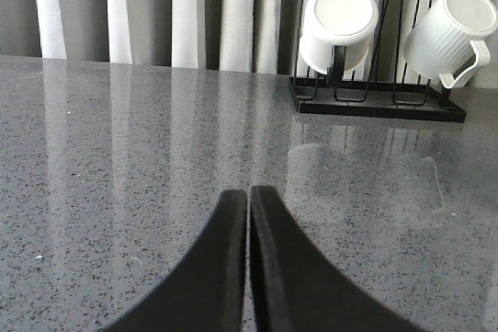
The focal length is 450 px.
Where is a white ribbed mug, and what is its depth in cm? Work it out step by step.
Position in the image: (454, 28)
Endpoints: (426, 14), (486, 65)
Size in pixels = √((486 - 426)² + (65 - 14)²) = 79 px
Real size ≈ 9.4 cm
Depth = focal length · real size / size in pixels = 450 · 9.4 / 79 = 53.5 cm
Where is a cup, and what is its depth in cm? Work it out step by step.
Position in the image: (342, 10)
Endpoints: (303, 23), (372, 35)
Size in pixels = √((372 - 303)² + (35 - 23)²) = 70 px
Real size ≈ 8.4 cm
Depth = focal length · real size / size in pixels = 450 · 8.4 / 70 = 54.0 cm
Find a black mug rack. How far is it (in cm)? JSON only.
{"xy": [317, 93], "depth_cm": 65.7}
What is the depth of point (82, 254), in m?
0.305
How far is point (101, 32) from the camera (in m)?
0.806
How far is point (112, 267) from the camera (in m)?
0.295
